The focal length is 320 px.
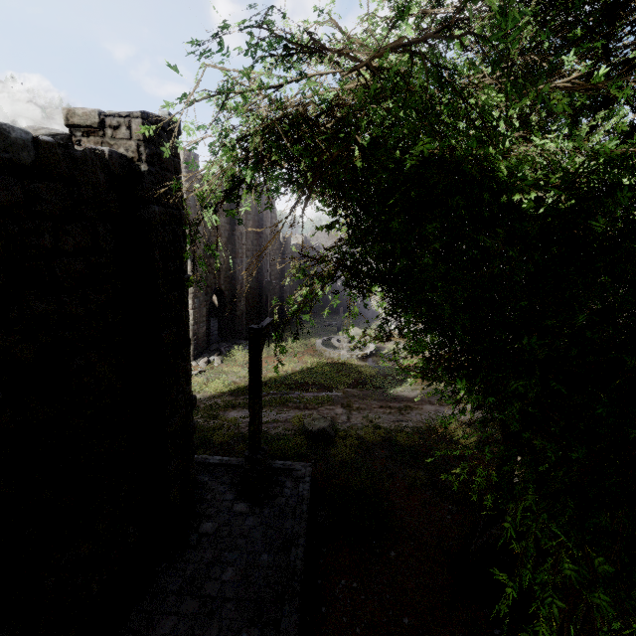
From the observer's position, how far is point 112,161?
16.6 feet

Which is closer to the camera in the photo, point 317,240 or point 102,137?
point 102,137

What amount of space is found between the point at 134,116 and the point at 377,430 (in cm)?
1260

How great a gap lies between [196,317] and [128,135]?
15.5 meters

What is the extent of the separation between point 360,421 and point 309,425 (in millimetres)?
2266

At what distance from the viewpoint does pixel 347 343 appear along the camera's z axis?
22.5m

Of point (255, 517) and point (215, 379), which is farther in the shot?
point (215, 379)

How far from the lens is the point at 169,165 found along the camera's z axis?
6129mm

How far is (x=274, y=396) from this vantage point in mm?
15828

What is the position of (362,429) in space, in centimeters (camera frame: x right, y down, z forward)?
(185, 467, 1329)

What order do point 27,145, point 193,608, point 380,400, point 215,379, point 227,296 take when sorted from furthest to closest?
point 227,296, point 215,379, point 380,400, point 193,608, point 27,145

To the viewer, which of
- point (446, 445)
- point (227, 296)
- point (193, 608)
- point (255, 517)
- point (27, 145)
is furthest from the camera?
point (227, 296)

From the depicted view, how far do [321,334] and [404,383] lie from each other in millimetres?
11404

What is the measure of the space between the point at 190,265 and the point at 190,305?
94.8 inches

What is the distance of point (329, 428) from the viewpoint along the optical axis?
12961mm

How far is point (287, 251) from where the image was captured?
3238 cm

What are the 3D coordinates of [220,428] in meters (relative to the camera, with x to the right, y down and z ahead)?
(-3.98, 4.51, 12.95)

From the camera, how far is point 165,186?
602 centimetres

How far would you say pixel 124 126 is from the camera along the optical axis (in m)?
5.27

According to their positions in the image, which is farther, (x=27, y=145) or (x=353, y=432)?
(x=353, y=432)

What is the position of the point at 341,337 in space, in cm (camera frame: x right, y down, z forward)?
(167, 138, 2272)

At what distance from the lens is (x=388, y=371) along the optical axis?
63.3 feet

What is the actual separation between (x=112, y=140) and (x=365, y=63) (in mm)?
5303
